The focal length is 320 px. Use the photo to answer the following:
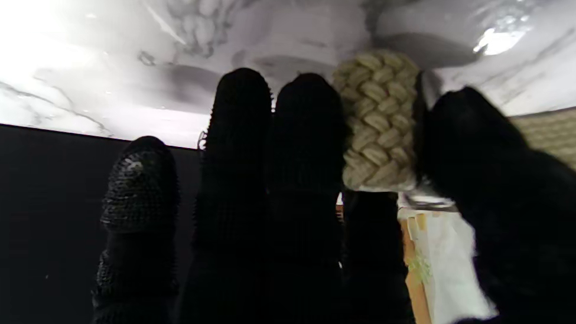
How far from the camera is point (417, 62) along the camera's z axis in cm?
9.6

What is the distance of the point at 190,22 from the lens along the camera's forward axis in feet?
0.245

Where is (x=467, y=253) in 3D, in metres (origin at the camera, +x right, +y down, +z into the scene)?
(0.692, 0.353, 1.259)

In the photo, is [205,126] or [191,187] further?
[191,187]

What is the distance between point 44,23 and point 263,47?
0.052 m

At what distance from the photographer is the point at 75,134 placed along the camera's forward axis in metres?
0.159

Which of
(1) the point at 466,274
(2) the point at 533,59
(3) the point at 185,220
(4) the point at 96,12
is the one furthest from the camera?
(1) the point at 466,274

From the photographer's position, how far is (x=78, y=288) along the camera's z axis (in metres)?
0.149

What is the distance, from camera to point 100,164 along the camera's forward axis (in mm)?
163

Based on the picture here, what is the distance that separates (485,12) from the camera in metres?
0.073

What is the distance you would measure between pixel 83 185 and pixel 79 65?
0.278ft

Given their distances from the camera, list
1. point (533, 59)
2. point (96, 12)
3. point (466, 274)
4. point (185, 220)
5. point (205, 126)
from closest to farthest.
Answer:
point (96, 12)
point (533, 59)
point (205, 126)
point (185, 220)
point (466, 274)

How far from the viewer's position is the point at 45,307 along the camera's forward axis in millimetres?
141

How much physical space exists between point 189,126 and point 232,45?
74 millimetres

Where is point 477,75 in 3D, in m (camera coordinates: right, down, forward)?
(0.061, -0.028, 0.104)

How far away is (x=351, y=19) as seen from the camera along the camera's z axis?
7.5 centimetres

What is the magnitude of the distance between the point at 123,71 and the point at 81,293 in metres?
0.113

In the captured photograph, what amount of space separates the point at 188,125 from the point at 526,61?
0.424ft

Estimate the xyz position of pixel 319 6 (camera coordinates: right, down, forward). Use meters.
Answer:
(0.007, -0.035, 0.070)

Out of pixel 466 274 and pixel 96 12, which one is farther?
pixel 466 274

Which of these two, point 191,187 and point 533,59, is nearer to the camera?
point 533,59

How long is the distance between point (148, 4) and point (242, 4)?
0.067 ft

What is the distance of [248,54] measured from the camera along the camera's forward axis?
8.9 centimetres
